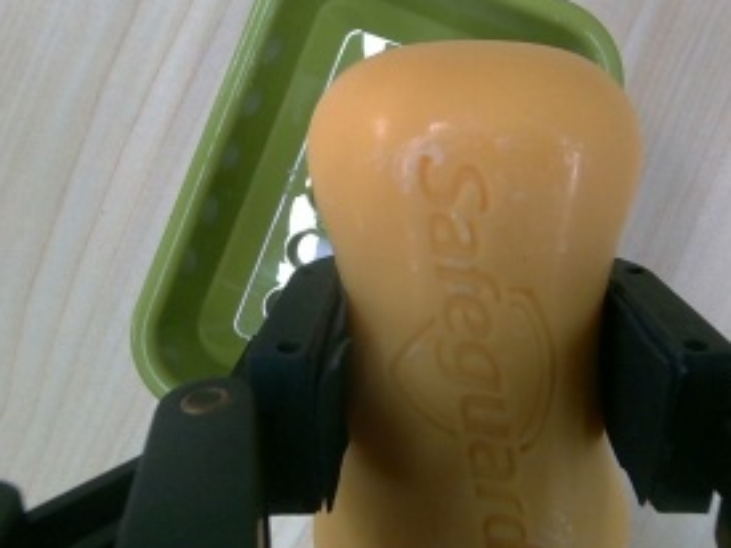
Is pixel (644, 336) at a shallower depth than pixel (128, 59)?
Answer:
Yes.
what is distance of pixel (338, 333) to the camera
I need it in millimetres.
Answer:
84 mm.
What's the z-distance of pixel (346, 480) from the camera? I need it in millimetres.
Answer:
90 mm.
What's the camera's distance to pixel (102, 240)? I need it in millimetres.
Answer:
181 mm.
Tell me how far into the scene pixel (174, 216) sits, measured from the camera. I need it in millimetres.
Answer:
142 mm.
